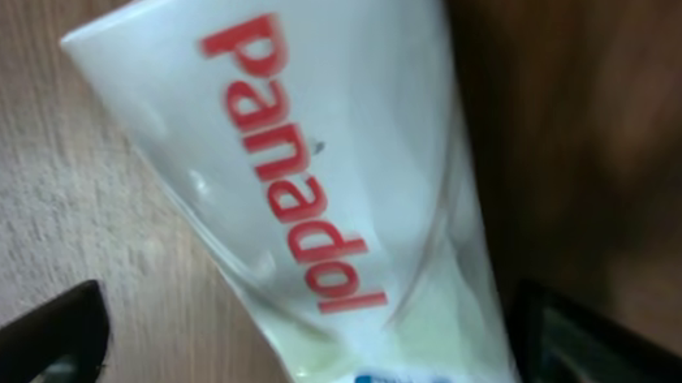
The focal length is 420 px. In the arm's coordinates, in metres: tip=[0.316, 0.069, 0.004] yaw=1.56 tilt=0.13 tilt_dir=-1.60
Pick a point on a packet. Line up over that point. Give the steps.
Packet: pixel (268, 70)
Going straight down, the gripper lands at: (308, 301)
Gap right in the picture ≈ -0.004 m
Gap up in the picture ≈ 0.057 m
Picture right, in the arm's axes = (cos(yaw), sin(yaw)) = (cos(1.56), sin(1.56)) = (0.011, 1.000)
Picture up, in the arm's axes = (-sin(yaw), cos(yaw)) = (-1.000, 0.011)
Move = gap right · picture right + gap up · picture up = -0.004 · (0.011, 1.000) + 0.057 · (-1.000, 0.011) = (-0.057, -0.003) m
Target = tip + move = (0.316, 0.069) + (-0.057, -0.003) = (0.259, 0.066) m
Distance to move = √((-0.057)² + (-0.003)²) = 0.057 m
Lined up already (within 0.02 m)? 0.057 ≥ 0.02, so no
